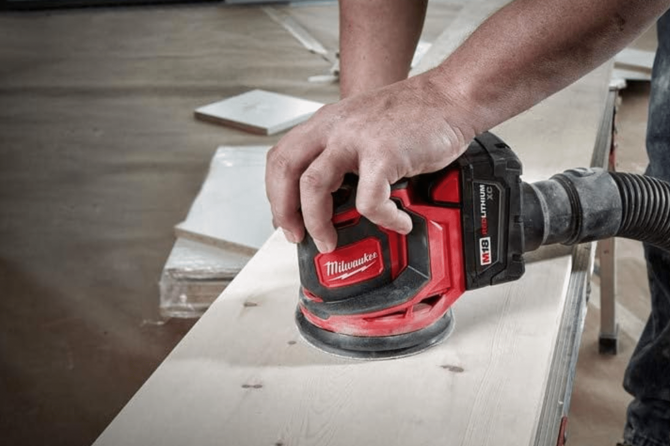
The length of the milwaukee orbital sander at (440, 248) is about 11.9 inches.
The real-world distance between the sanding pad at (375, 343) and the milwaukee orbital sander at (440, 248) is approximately 4.0 inches.
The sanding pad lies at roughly 46.2 inches from the camera.
